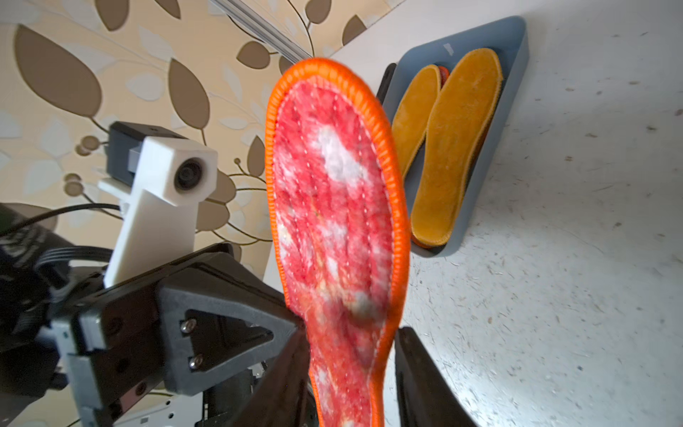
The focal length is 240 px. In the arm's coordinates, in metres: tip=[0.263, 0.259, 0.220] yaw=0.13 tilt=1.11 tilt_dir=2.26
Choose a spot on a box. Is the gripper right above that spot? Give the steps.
Box: pixel (518, 74)
Going straight down, the gripper lands at: (361, 344)
Gap right in the image ≈ 0.066 m
Gap up in the image ≈ 0.243 m
Image right, in the arm's axes = (cos(yaw), sin(yaw)) = (cos(0.13), sin(0.13)) = (0.992, 0.130)
Image up, in the arm's axes = (-sin(yaw), cos(yaw)) = (-0.130, 0.992)
Move = gap right × image right + gap up × image up = 0.066 × (0.992, 0.130) + 0.243 × (-0.130, 0.992) = (0.034, 0.250) m
New position = tip + move = (0.263, 0.259) + (0.034, 0.250) = (0.297, 0.509) m
Distance to move = √(0.034² + 0.250²) = 0.252 m
Lined up (within 0.02 m)? 0.252 ≥ 0.02, so no
